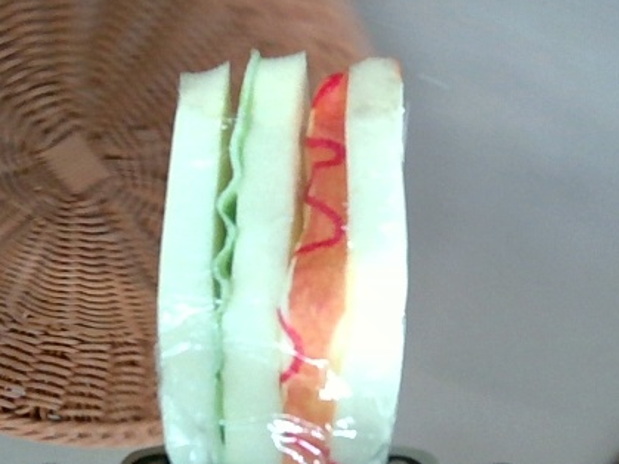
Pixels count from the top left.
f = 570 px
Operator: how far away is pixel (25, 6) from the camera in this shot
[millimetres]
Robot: about 252 millimetres
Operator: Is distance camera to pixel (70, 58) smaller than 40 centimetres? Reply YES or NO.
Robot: YES
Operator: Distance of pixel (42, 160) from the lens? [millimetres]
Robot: about 280 millimetres
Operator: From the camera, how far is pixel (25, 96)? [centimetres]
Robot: about 27 centimetres
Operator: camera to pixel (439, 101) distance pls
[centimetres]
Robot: about 28 centimetres
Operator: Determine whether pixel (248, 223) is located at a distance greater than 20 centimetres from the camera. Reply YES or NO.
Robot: NO
